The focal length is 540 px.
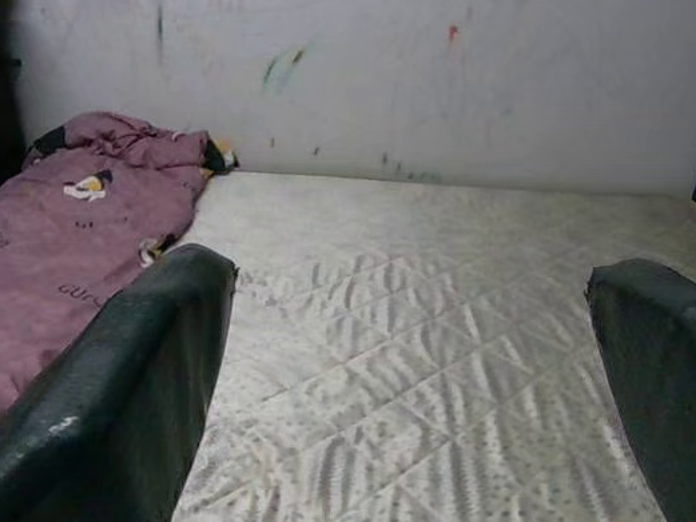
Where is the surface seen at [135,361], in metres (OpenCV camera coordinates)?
(-0.025, 0.012, 0.065)

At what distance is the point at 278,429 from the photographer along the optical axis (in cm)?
64.9

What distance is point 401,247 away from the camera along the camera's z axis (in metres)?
1.083

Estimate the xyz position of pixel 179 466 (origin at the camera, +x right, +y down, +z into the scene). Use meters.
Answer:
(-0.024, 0.030, 0.081)

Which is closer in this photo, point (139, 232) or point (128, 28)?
point (139, 232)

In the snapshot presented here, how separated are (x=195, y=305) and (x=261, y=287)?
0.857 meters

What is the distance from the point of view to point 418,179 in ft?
4.747

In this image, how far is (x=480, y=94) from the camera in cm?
133.6

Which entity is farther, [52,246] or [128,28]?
[128,28]

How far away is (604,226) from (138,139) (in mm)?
1144

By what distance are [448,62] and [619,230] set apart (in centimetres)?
56.7

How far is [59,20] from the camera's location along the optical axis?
52.54 inches

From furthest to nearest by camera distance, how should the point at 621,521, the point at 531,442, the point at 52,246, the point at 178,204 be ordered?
the point at 178,204 > the point at 52,246 > the point at 531,442 > the point at 621,521

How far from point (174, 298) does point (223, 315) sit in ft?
0.068

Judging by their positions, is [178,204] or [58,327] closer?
[58,327]

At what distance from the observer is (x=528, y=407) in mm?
693

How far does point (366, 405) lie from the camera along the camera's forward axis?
2.259 feet

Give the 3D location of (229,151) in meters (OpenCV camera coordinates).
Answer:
(-0.313, -0.288, 1.435)

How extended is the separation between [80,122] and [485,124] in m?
1.025

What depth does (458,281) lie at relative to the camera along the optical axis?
3.190ft

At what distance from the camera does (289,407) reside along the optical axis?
681 mm

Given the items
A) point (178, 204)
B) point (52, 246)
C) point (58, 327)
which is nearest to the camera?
point (58, 327)

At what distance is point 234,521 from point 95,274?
52.7 cm
